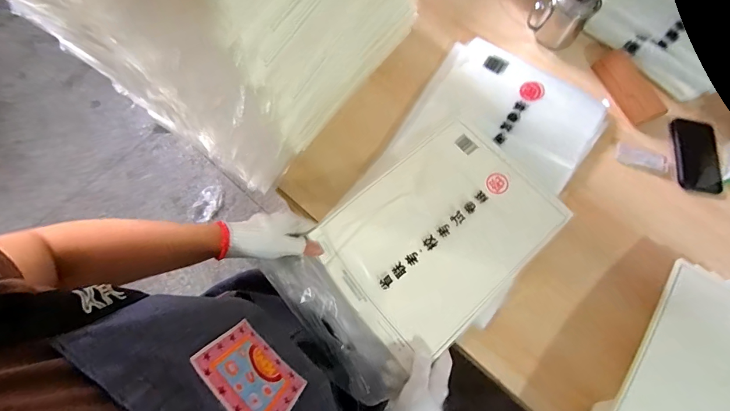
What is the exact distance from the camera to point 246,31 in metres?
0.32

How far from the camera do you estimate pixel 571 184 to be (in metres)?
0.66

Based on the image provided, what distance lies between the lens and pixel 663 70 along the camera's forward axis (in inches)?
27.95

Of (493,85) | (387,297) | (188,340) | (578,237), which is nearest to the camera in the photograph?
(188,340)

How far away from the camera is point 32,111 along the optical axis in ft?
5.16

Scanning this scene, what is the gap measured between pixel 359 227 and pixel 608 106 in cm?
53.7

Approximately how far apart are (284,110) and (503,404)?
3.958 ft

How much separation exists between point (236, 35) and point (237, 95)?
0.06 meters

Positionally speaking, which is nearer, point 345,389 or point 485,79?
point 345,389

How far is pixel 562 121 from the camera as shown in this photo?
0.67 m

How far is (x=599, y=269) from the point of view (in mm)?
598

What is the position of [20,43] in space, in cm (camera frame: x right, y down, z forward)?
(-162.9, -76.4, 171.9)

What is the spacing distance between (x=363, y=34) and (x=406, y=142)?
0.632ft

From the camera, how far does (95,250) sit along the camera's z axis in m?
0.39

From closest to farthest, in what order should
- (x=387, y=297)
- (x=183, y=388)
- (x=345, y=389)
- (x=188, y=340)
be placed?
(x=183, y=388), (x=188, y=340), (x=345, y=389), (x=387, y=297)

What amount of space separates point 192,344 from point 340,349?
253 millimetres

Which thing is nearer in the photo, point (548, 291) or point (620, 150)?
point (548, 291)

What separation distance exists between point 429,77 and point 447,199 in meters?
0.26

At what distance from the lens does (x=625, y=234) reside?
2.042 ft

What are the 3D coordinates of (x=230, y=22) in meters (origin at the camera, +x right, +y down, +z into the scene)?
(-0.109, -0.148, 0.293)

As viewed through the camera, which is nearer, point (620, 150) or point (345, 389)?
point (345, 389)

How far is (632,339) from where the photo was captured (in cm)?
54.8

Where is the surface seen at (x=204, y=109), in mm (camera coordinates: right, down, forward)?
(-152, -91, 343)
